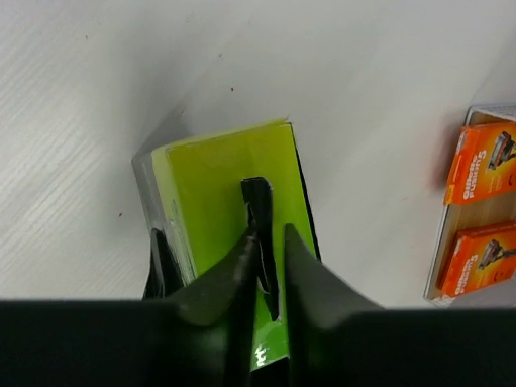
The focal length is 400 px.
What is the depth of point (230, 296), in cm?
8.1
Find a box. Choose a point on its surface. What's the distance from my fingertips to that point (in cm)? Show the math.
Where the fingertips would meet: pixel (266, 232), depth: about 14.9 cm
Box: pixel (495, 159), depth: about 51.6 cm
Ahead = object depth - fingertip depth = 51.6 - 14.9 = 36.7 cm
Right of the fingertips: about 29.6 cm
Down from the fingertips: about -5.0 cm
Straight-line distance = sqrt(ahead^2 + right^2 + down^2) = sqrt(36.7^2 + 29.6^2 + (-5.0)^2) = 47.4 cm
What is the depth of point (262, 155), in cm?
17.6
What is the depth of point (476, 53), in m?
0.48
